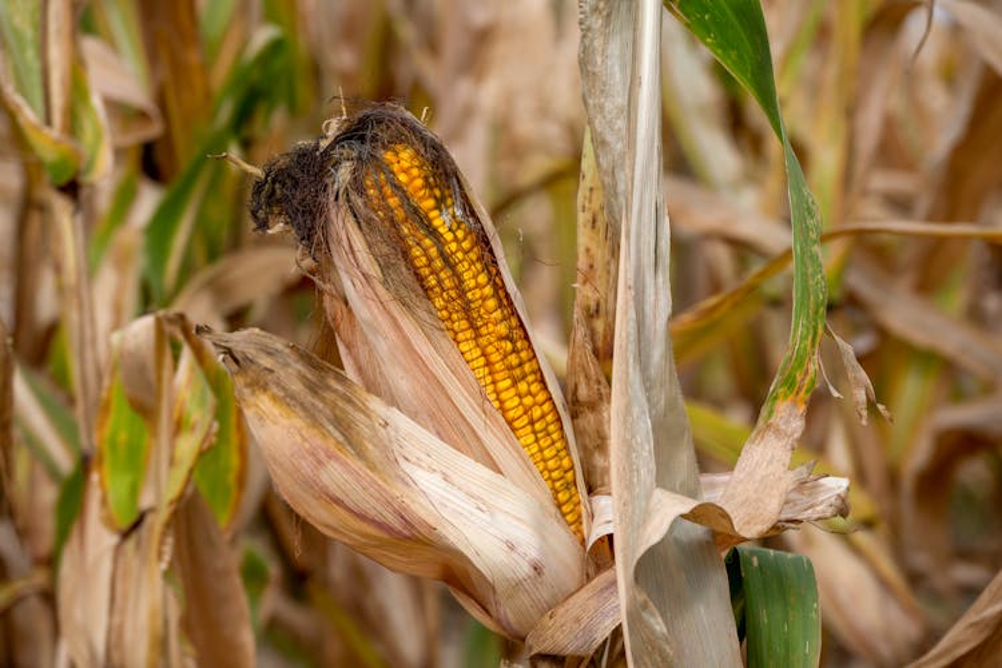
What's the distance to the corn cob from the camera position, in millimeters? A rough figure will do.
Answer: 610 millimetres
Camera distance of the spot at pixel 430,512, in millimeters? A rough figure will do.
Answer: 606 millimetres
Estimate depth: the spot at pixel 386,151. Answer in millimeters. A rough figure will do.
Answer: 604 millimetres
I'm checking: the spot at pixel 361,369 further than 1100 millimetres from the camera? Return a boolean.
Answer: false
The spot at pixel 440,352 — depth, in millimeters? A rough figure will do.
Answer: 620 millimetres
Estimate the true distance between the spot at pixel 361,369 and the corn cob at 474,310. Answer in millimeters. A rough figure will do.
Answer: 59 millimetres
